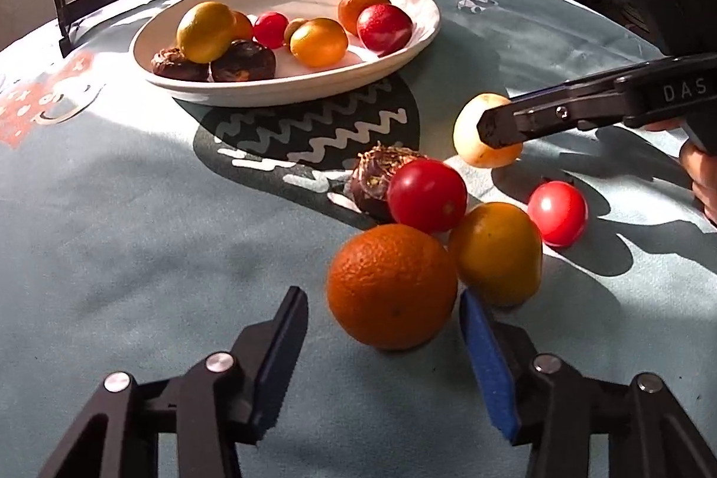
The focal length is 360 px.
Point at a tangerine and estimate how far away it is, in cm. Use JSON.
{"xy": [390, 280], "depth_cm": 11.2}
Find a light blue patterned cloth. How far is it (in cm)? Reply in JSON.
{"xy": [88, 232], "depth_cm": 14.9}
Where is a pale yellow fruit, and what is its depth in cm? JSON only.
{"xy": [469, 146], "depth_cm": 17.0}
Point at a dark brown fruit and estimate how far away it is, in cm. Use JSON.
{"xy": [246, 61], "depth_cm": 20.7}
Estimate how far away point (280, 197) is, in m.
0.174
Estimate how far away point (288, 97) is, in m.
0.196
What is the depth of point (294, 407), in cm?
11.3
